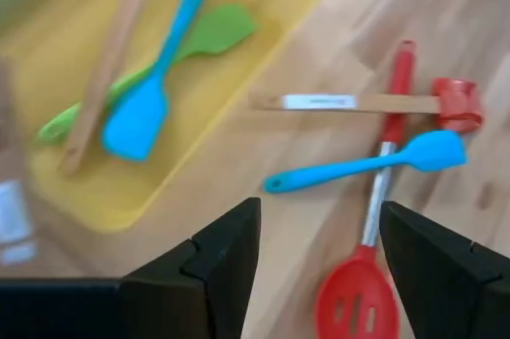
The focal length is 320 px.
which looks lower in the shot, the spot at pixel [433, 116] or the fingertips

The fingertips

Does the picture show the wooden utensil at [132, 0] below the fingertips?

No

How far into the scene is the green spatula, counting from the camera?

308 mm

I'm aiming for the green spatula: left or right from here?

Left

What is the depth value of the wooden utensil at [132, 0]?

244 mm

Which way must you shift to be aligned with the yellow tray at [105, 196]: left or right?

Left

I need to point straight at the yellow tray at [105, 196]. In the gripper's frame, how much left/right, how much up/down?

Left by 161 mm, down by 58 mm

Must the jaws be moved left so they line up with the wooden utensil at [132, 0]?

Yes

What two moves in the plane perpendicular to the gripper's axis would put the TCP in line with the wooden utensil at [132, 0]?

Left by 133 mm, up by 89 mm

